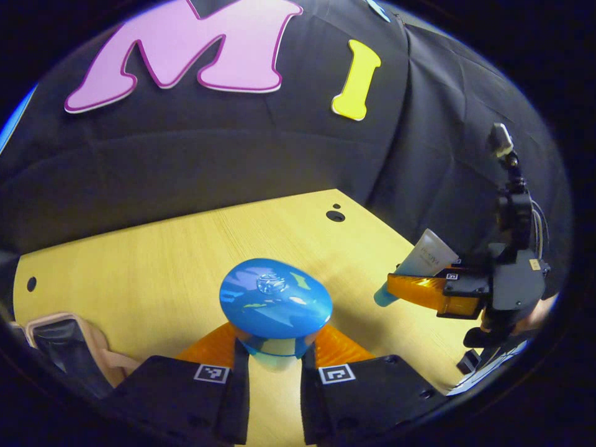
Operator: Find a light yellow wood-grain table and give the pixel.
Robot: (177, 261)
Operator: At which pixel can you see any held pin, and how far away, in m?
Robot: held pin not visible
